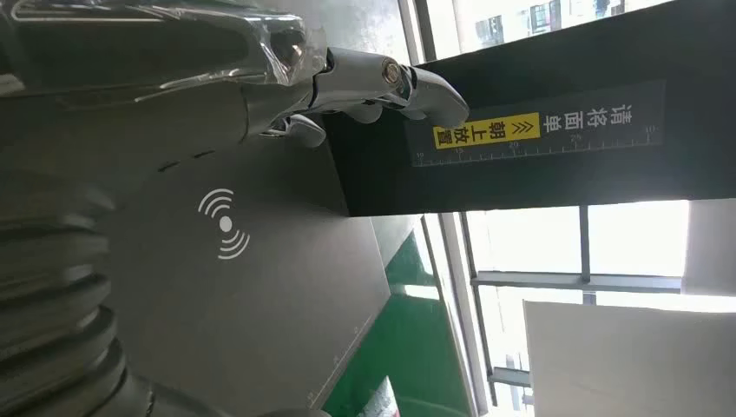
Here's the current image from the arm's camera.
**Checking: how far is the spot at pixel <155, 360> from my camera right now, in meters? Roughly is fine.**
It's roughly 0.20 meters from the lens.

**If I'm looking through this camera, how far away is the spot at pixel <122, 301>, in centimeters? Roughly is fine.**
About 19 centimeters.

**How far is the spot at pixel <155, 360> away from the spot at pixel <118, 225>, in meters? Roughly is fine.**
Around 0.08 meters, point to point.

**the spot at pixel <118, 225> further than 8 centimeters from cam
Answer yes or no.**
Yes

